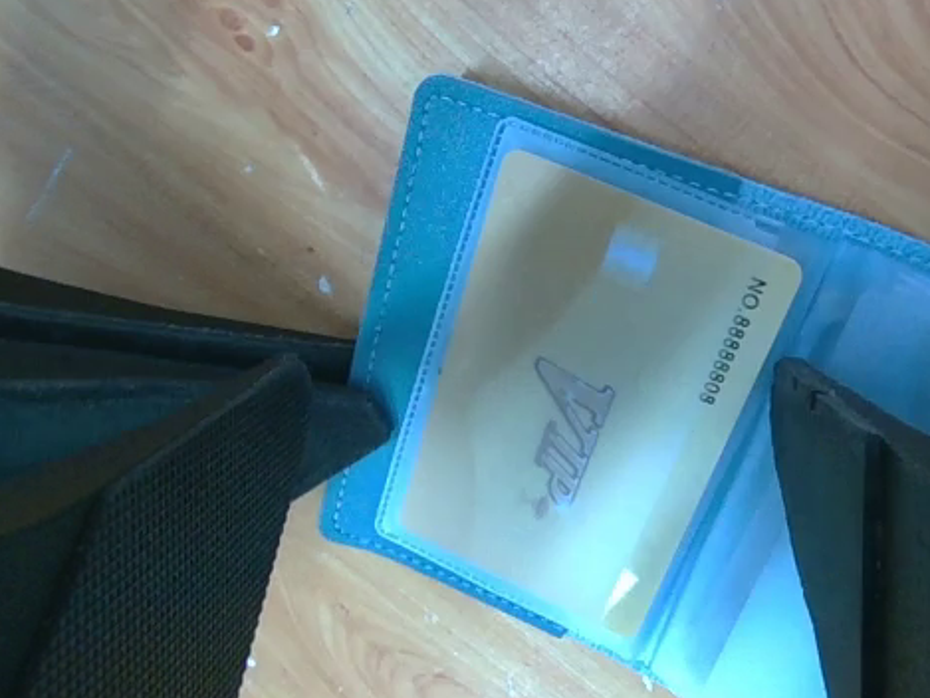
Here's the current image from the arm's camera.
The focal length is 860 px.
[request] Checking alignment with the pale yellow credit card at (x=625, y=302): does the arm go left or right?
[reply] Right
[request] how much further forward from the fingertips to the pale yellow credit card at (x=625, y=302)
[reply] 0.012 meters
